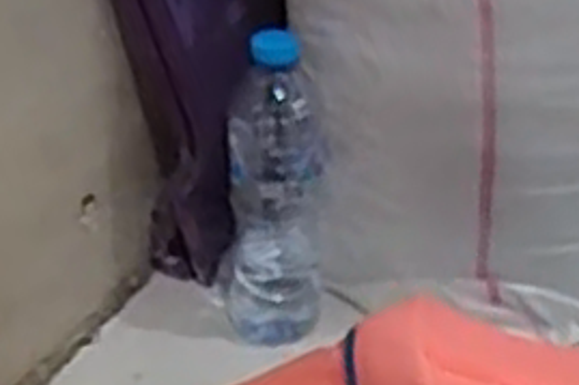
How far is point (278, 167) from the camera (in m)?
0.948
